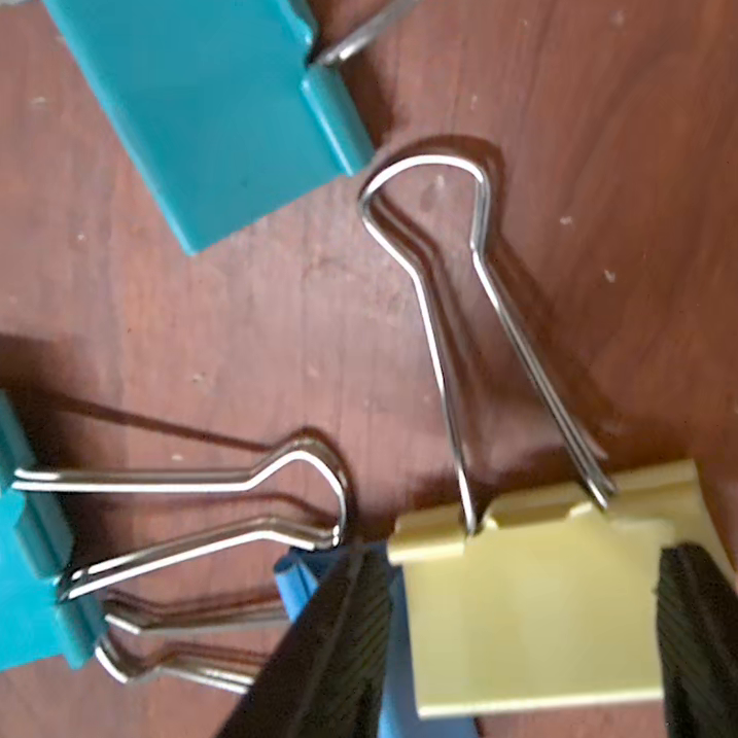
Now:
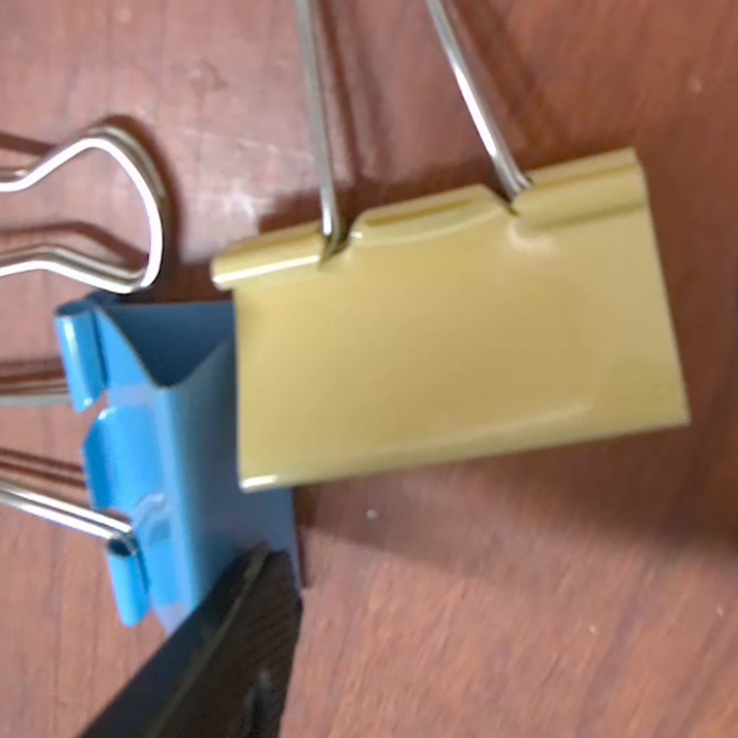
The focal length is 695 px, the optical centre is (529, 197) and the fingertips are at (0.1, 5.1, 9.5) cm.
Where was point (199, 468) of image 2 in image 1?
[389, 693]
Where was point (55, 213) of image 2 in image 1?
[268, 490]
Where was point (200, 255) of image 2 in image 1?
[373, 512]
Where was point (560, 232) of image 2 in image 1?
[641, 518]
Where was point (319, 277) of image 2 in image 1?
[464, 559]
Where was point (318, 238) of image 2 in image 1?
[461, 529]
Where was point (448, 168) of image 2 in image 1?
[551, 452]
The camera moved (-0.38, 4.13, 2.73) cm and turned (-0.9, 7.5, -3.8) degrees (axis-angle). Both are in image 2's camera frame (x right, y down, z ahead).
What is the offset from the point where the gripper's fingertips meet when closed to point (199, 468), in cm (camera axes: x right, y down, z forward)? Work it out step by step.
Match in image 1: (389, 693)
Lens distortion: small, but non-square pixels can throw off triangulation
Estimated depth ≈ 8.3 cm
Right of the camera ≈ -3.9 cm
Down from the camera ≈ 3.0 cm
Offset = (right, down, depth) − fingertips = (-3.9, 3.0, 8.3) − (0.1, 5.1, 9.5) = (-4.0, -2.1, -1.2) cm
Would the fingertips close on that exact spot? no
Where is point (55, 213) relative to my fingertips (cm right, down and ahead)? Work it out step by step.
Match in image 1: (268, 490)
Lens distortion: small, but non-square pixels can throw off triangulation
Estimated depth ≈ 8.9 cm
Right of the camera = (x − centre x) × depth ÷ focal length = (55 − 529) × 8.9 ÷ 695 = -6.1 cm
Down from the camera = (y − centre y) × depth ÷ focal length = (213 − 197) × 8.9 ÷ 695 = 0.2 cm
Offset = (right, down, depth) − fingertips = (-6.1, 0.2, 8.9) − (0.1, 5.1, 9.5) = (-6.2, -4.9, -0.6) cm
Would the fingertips close on that exact spot? no
